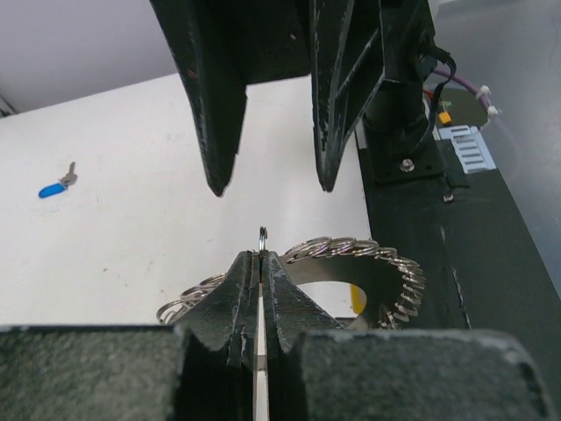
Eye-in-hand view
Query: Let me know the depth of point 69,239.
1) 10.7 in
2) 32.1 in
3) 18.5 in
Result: 3
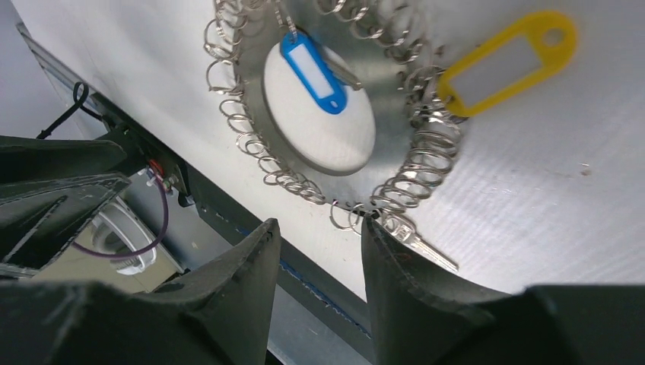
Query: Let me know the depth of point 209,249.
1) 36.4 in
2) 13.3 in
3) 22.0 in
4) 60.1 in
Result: 3
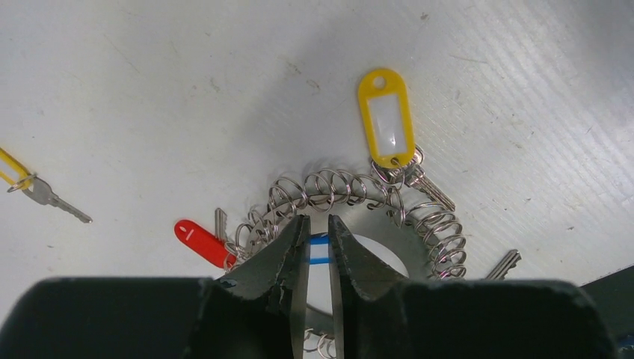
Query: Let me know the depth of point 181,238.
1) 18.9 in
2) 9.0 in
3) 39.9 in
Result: 2
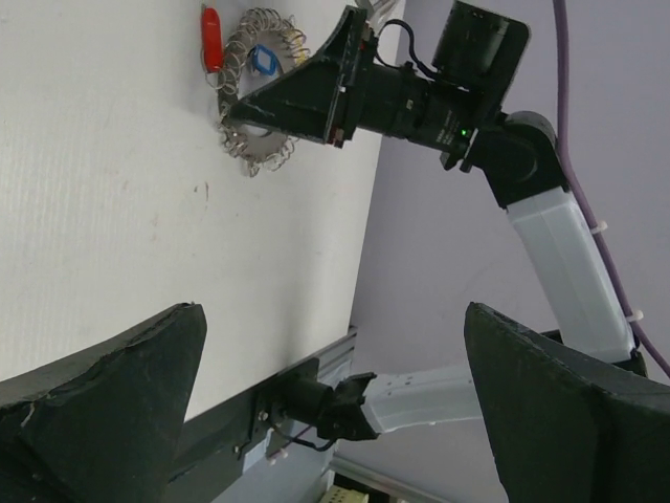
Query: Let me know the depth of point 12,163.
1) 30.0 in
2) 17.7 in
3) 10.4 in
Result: 3
